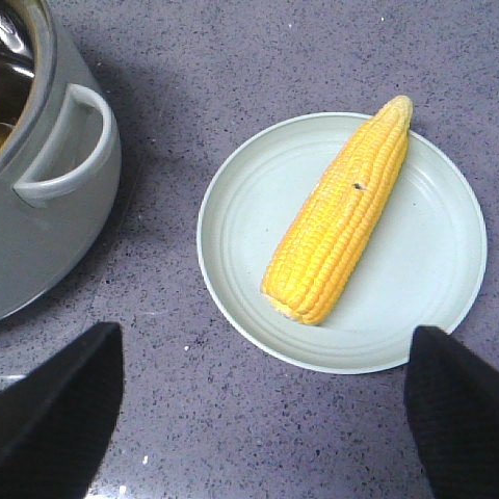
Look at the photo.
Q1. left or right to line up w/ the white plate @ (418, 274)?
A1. right

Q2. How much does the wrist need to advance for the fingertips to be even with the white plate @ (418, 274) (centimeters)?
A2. 22.1 cm

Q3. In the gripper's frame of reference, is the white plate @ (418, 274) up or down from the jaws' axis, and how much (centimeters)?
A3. down: 8.4 cm

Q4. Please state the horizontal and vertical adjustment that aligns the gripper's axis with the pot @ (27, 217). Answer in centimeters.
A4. left: 13.3 cm and down: 2.4 cm

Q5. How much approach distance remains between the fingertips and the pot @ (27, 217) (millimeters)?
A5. 173 mm

